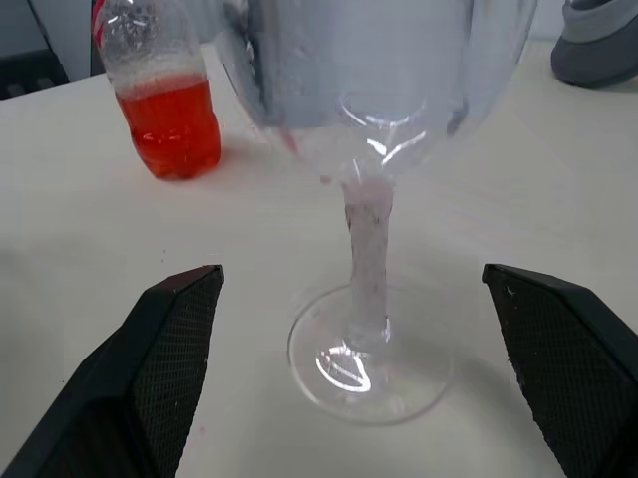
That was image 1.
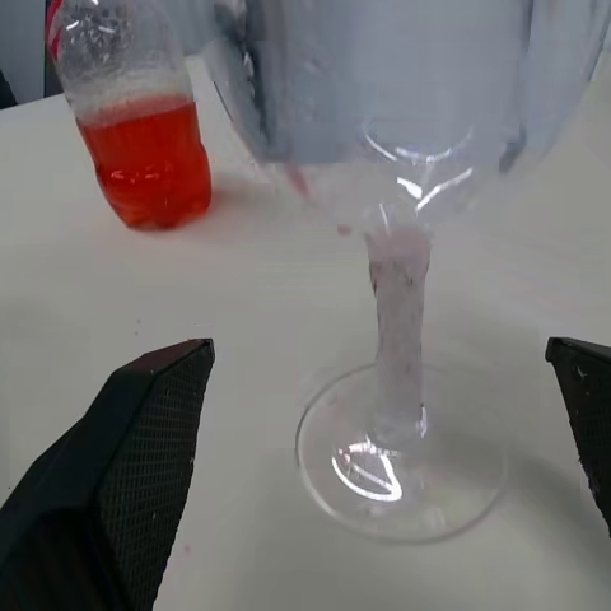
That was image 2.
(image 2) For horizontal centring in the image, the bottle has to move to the right.
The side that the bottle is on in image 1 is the left.
